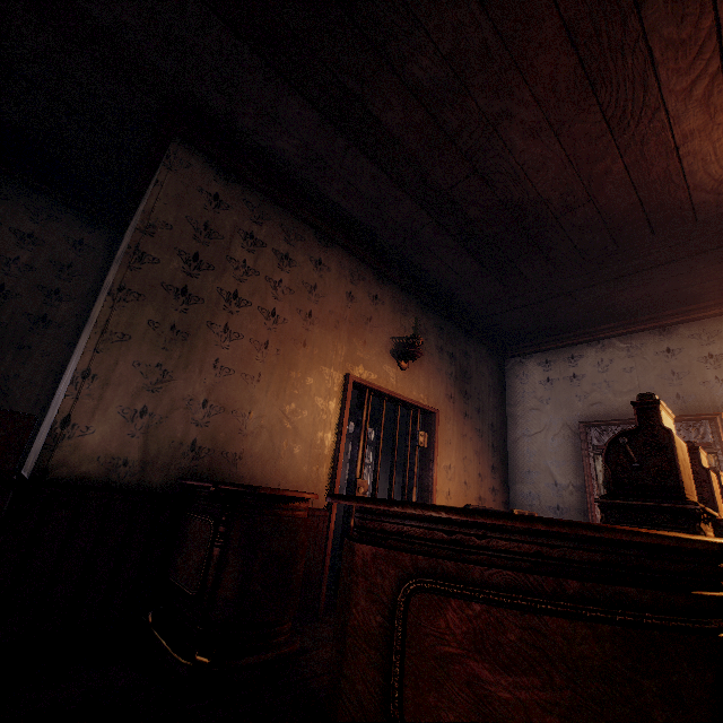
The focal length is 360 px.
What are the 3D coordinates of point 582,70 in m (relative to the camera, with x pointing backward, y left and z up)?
(-2.54, -1.55, 2.04)

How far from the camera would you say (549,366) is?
6.14m

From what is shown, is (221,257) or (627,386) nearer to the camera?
(221,257)

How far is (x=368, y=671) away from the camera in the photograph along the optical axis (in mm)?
1171

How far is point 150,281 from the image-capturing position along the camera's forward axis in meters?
2.78

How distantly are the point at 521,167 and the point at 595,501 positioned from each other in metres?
2.94

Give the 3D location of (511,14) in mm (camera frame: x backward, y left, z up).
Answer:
(-2299, -952, 2209)

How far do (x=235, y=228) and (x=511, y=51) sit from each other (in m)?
2.54

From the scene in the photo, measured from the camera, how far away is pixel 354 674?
1.19 metres

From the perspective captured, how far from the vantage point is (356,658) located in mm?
1208

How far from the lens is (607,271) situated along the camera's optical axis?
4.47 metres

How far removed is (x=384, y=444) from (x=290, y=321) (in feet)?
13.4

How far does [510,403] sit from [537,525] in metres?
5.81

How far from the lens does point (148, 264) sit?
2791 mm

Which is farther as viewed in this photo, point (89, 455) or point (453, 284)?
point (453, 284)

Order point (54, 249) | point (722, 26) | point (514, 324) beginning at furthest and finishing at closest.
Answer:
point (514, 324)
point (54, 249)
point (722, 26)

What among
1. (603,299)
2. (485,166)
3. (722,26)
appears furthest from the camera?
(603,299)

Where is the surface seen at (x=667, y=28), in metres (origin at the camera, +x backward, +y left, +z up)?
(-2.28, -1.93, 2.10)

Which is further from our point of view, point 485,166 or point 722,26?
point 485,166

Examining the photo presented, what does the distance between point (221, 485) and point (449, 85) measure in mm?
3229

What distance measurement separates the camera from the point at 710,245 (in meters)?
3.90

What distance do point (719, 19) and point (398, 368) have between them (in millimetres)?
3669

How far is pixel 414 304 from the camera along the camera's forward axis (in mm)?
5117
